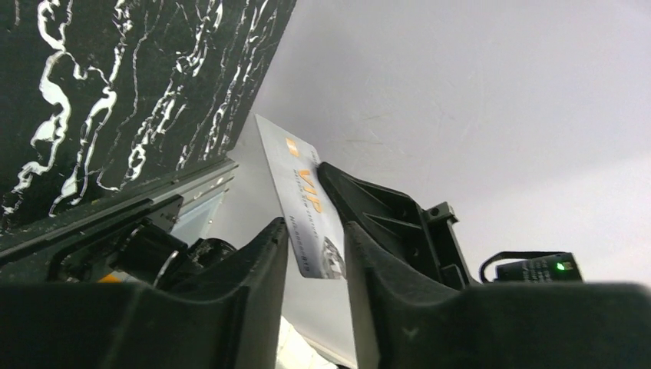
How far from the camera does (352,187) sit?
203mm

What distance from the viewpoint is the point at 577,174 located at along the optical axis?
1.792 ft

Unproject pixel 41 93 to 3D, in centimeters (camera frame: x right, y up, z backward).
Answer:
(-17.1, 5.8, -20.2)

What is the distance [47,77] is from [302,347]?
380 millimetres

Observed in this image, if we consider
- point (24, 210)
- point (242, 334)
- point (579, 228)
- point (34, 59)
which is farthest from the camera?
point (579, 228)

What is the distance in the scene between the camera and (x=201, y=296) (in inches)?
2.64

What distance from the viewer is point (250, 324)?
85 mm

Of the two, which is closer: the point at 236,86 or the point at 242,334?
the point at 242,334

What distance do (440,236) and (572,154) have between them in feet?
1.525

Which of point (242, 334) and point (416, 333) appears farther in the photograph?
point (242, 334)

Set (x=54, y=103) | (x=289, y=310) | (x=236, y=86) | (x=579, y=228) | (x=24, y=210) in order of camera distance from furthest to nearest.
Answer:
(x=289, y=310)
(x=579, y=228)
(x=236, y=86)
(x=24, y=210)
(x=54, y=103)

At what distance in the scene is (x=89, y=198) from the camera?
29.4cm

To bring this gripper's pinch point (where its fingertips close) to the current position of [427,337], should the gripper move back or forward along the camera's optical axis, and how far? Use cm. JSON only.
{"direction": "back", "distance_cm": 9.9}

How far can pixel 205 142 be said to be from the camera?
1.545 ft

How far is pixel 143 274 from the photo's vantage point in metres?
0.369

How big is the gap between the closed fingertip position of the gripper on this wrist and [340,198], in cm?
4.2

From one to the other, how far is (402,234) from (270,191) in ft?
1.546

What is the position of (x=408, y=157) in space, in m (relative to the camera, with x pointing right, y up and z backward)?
(0.159, 0.054, -0.591)

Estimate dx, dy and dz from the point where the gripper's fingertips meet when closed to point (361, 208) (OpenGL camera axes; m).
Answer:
(0.027, 0.005, -0.047)

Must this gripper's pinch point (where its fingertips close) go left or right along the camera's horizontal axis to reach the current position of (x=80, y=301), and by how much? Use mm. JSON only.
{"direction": "left", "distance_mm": 21}

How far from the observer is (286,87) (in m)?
0.589

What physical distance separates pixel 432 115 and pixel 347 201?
0.437 m

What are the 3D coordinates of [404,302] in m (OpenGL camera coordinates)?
(0.016, -0.021, -0.060)

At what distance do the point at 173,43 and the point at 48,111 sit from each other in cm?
12.2

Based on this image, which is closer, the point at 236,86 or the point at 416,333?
the point at 416,333

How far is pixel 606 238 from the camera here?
1.829 feet

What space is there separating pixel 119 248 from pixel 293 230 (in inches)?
12.32
